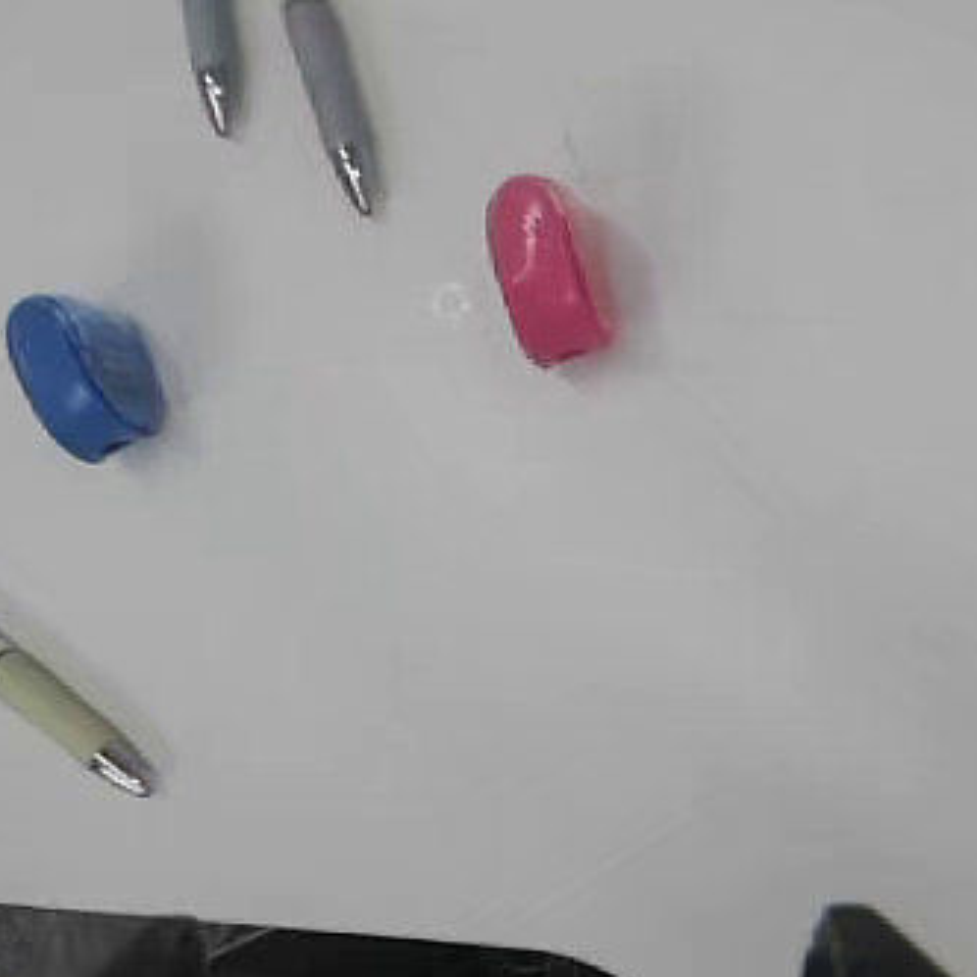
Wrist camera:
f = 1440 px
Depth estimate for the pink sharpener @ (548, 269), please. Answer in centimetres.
30.7

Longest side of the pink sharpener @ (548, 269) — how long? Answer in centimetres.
4.1

